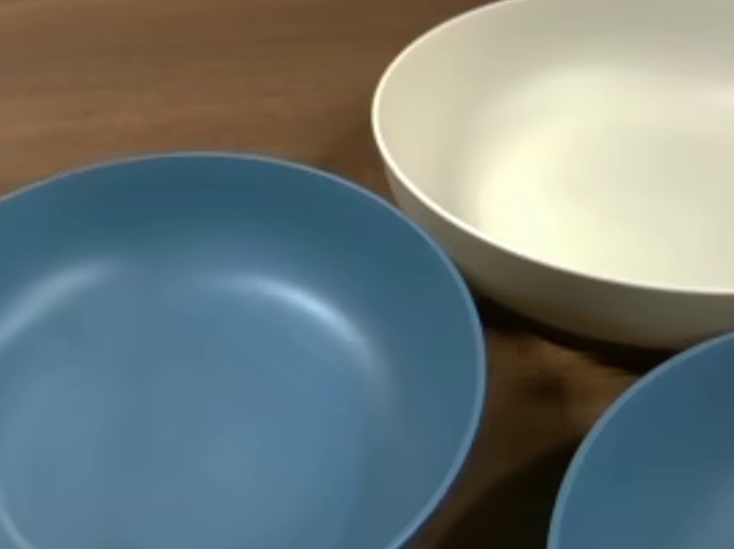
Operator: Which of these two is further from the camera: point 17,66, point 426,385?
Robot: Point 17,66.
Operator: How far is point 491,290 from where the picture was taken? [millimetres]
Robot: ~323 mm.
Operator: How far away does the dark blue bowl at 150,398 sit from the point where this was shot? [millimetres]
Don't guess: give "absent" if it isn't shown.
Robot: ~302 mm.
